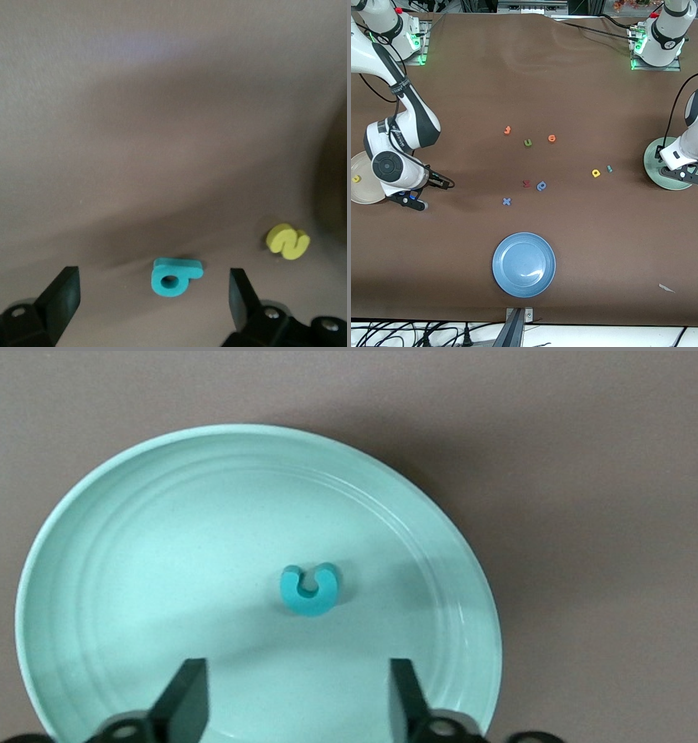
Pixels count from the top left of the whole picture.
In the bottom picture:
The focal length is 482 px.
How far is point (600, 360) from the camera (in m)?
0.180
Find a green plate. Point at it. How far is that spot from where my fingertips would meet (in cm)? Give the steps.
Where the fingertips would meet: pixel (297, 680), depth ≈ 16.4 cm
Green plate: pixel (76, 531), depth ≈ 19.3 cm
Ahead = object depth - fingertip depth = 19.3 - 16.4 = 2.9 cm
Right of the fingertips ≈ -9.1 cm
Down from the fingertips ≈ -4.9 cm
Distance = √(ahead² + right² + down²) = √(2.9² + (-9.1)² + (-4.9)²) = 10.7 cm
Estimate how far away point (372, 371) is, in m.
0.186
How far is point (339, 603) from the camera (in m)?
0.207
